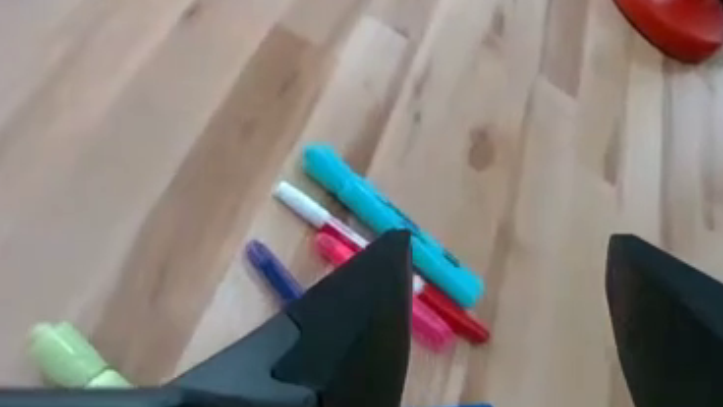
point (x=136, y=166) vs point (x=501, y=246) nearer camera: point (x=136, y=166)
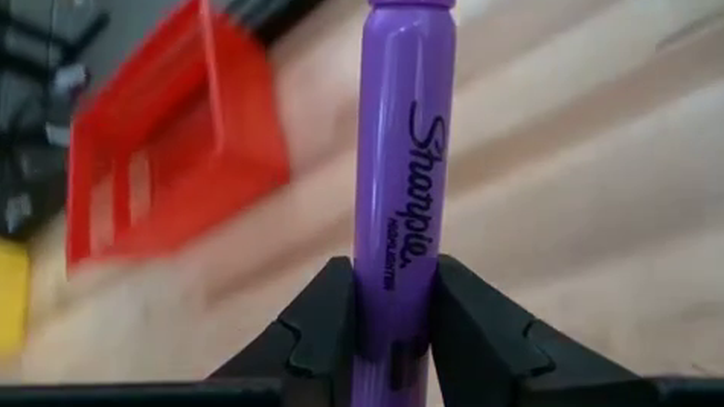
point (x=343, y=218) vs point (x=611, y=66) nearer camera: point (x=611, y=66)
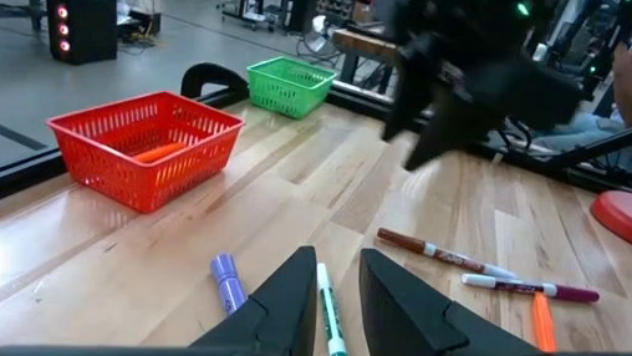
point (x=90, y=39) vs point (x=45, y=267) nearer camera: point (x=45, y=267)
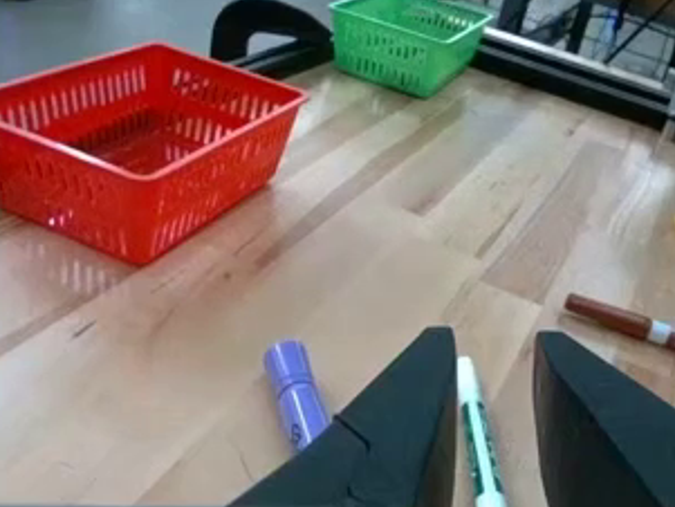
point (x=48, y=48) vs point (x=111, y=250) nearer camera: point (x=111, y=250)
